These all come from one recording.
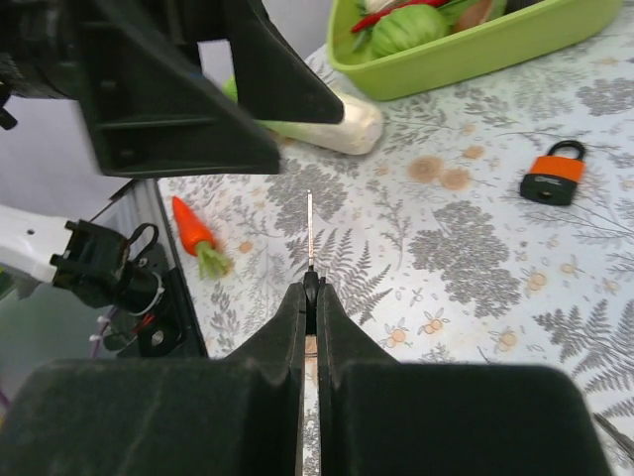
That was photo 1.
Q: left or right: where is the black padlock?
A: right
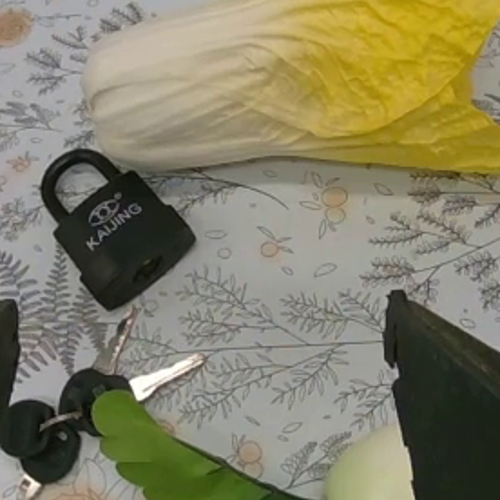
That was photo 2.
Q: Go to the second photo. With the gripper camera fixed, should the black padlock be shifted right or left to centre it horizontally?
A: right
